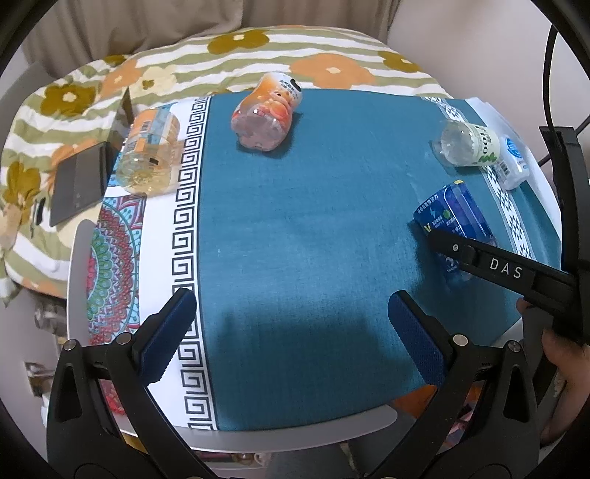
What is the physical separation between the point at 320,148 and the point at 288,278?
146 millimetres

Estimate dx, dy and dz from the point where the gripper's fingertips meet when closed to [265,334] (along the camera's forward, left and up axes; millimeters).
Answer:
(32, 21, -50)

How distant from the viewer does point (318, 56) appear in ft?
2.210

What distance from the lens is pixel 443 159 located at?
0.824ft

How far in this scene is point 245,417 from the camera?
0.130m

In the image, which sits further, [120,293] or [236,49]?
[236,49]

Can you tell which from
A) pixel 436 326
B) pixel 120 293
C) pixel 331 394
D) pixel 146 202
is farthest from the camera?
pixel 146 202

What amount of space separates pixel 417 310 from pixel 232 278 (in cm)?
14.2

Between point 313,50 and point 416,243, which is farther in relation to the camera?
point 313,50

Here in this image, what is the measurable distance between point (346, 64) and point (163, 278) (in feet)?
2.828

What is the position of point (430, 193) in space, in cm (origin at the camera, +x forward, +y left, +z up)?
(22.7, -15.8, 3.7)

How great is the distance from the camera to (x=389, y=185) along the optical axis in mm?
227

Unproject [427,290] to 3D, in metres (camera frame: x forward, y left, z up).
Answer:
(0.181, -0.127, -0.061)

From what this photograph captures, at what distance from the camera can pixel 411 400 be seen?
0.135 metres

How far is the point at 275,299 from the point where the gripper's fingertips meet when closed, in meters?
0.052

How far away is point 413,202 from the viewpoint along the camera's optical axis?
0.221 metres

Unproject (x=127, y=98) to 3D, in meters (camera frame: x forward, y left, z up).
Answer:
(0.443, 0.476, 0.366)

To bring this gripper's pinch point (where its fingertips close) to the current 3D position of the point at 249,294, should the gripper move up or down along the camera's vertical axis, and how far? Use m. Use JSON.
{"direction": "down", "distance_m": 0.020}

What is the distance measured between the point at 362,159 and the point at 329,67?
0.631m

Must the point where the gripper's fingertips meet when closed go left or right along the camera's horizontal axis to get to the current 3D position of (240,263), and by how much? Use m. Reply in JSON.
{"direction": "left", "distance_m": 0.044}

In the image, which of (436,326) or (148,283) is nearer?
(436,326)

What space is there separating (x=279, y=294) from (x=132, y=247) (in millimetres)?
151

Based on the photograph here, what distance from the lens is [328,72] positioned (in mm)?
632

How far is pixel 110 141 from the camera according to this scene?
508mm

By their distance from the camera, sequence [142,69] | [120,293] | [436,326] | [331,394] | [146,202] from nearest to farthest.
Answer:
[436,326] < [331,394] < [120,293] < [146,202] < [142,69]

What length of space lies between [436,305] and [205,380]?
214 mm

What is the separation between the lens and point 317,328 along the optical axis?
0.167 metres
